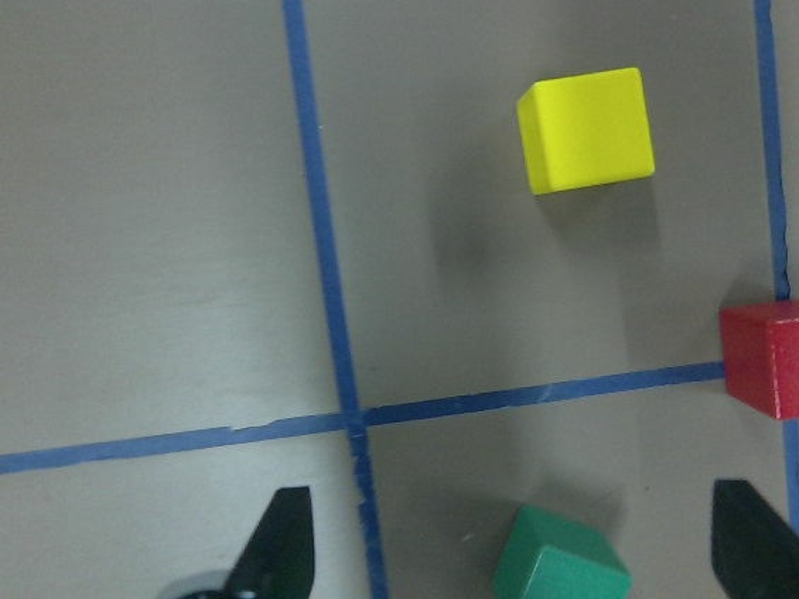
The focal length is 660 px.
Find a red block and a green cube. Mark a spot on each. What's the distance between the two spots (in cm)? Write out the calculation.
Red block: at (794, 355), depth ≈ 31.6 cm
Green cube: at (557, 557), depth ≈ 30.8 cm
Difference in the image plane ≈ 14.8 cm
Depth difference = 31.6 - 30.8 = 0.8 cm
Distance = √(difference in the image plane² + depth difference²) = √(14.8² + 0.8²) = 14.8 cm
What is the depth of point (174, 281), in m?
0.33
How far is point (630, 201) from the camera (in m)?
0.35
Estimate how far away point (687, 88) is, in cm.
34.9
